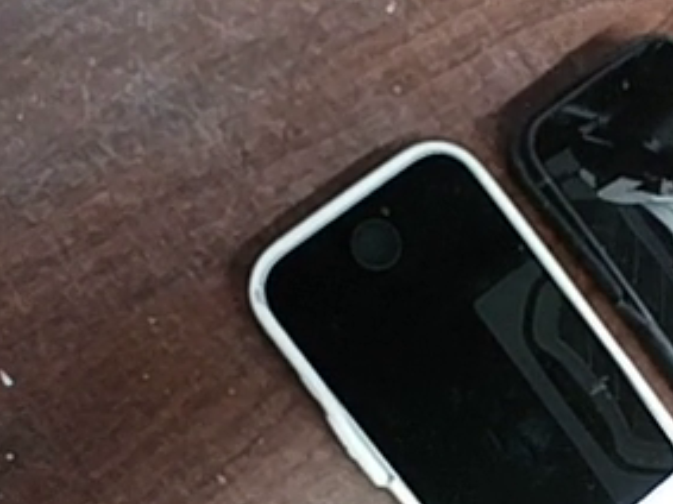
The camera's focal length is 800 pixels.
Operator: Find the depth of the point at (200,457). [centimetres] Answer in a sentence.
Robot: Measured from the camera, the point at (200,457) is 21.3 cm away.
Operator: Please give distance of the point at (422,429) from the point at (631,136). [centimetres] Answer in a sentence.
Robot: From the point at (422,429) to the point at (631,136) it is 10.8 cm.
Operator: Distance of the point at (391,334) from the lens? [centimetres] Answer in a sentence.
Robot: From the look of it, the point at (391,334) is 21.4 cm from the camera.
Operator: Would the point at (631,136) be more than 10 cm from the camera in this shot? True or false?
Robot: True
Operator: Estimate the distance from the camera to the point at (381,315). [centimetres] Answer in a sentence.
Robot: From the look of it, the point at (381,315) is 21.5 cm from the camera.
